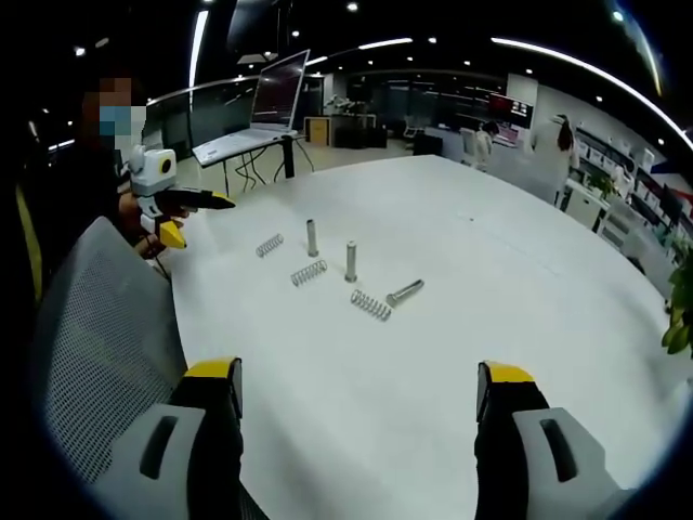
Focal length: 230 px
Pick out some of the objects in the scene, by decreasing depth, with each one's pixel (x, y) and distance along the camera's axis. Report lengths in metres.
- wooden cabinet: [316, 129], 4.634 m
- black monitor: [514, 112], 1.968 m
- laptop: [278, 86], 0.498 m
- metal spring: [273, 243], 0.381 m
- metal bolt: [313, 250], 0.349 m
- metal spring: [316, 269], 0.331 m
- metal bolt: [351, 275], 0.308 m
- metal bolt: [393, 299], 0.279 m
- metal spring: [381, 311], 0.274 m

